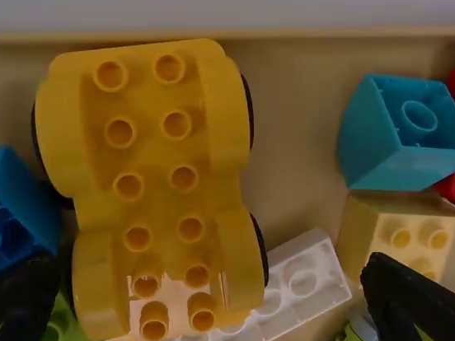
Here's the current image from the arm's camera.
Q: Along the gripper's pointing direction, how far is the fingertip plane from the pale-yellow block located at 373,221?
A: Around 0.028 meters forward.
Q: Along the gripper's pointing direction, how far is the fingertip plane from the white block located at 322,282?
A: Around 0.024 meters forward.
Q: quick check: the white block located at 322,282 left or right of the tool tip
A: Right for the white block located at 322,282.
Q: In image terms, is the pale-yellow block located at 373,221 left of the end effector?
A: no
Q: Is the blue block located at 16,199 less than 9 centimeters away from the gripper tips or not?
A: yes
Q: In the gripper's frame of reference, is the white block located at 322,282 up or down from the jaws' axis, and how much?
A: Move the gripper 0.033 meters down.
